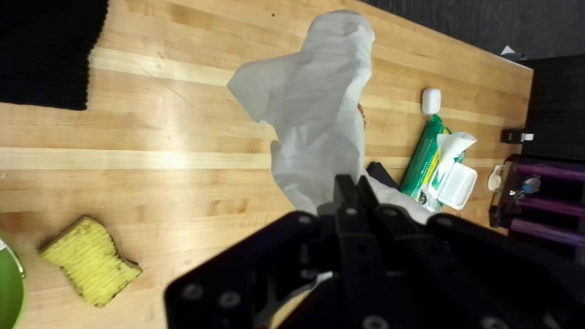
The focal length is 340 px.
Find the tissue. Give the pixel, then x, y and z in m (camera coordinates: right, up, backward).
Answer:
(320,100), at (0.015, 0.035, -0.182)

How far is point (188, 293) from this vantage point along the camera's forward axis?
0.085m

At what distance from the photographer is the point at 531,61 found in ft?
4.554

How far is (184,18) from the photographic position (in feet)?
1.570

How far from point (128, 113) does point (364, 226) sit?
17.08 inches

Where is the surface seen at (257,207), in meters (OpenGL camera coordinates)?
(-0.062, -0.077, -0.598)

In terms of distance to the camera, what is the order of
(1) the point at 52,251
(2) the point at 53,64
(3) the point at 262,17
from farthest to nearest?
(3) the point at 262,17 → (1) the point at 52,251 → (2) the point at 53,64

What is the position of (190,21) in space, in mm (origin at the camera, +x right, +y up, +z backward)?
(-147, 206, -483)

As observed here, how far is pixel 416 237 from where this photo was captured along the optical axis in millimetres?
105

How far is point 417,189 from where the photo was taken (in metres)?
0.766

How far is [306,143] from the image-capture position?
0.179 meters

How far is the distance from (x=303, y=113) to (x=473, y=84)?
89.9 cm

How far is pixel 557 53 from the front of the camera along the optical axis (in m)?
4.152

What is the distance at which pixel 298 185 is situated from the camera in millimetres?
181

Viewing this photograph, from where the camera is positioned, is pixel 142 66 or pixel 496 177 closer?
pixel 142 66

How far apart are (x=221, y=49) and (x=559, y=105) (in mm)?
1380

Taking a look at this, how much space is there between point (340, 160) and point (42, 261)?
452 millimetres
